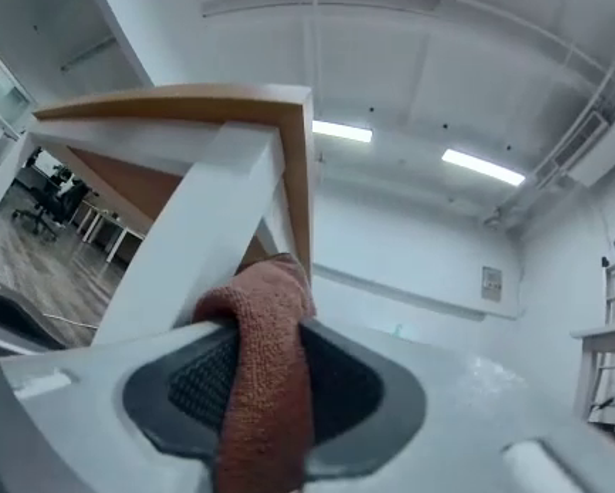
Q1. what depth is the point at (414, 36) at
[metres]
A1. Somewhere near 1.53 metres.

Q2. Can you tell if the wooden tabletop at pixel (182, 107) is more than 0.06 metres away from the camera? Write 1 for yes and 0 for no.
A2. 1

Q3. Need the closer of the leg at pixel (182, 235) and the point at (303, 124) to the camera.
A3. Pretty sure it's the leg at pixel (182, 235).

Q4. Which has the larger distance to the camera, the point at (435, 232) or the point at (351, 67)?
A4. The farther one is the point at (435, 232).

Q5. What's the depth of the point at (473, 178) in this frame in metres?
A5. 2.91 metres.

